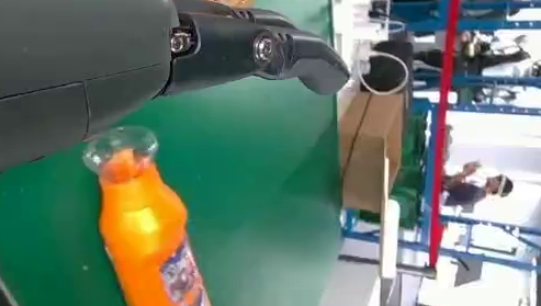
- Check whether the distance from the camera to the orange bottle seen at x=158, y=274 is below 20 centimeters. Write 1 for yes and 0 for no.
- 0
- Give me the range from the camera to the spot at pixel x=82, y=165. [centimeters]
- Close to 38.7 centimeters.
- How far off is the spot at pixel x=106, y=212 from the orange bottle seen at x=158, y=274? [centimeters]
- The distance is about 7.1 centimeters.
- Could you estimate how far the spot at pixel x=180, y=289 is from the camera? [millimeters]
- Its depth is about 421 millimeters.
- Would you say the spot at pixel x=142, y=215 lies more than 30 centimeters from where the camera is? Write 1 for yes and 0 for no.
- 1
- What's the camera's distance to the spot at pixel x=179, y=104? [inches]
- Looks like 20.0 inches.
